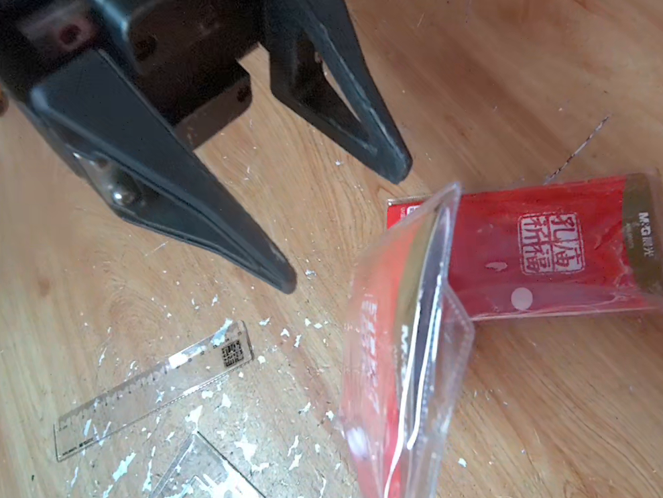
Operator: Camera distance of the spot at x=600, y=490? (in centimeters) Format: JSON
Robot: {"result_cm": 20.1}
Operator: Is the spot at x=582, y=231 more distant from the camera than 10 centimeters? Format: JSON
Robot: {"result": true}
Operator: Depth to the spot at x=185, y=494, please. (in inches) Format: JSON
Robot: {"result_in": 11.4}
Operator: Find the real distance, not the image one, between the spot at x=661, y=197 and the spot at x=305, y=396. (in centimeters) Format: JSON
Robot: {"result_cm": 23.8}
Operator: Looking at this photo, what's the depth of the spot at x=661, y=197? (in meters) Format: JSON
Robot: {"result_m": 0.238}
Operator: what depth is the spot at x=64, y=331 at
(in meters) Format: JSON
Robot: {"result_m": 0.374}
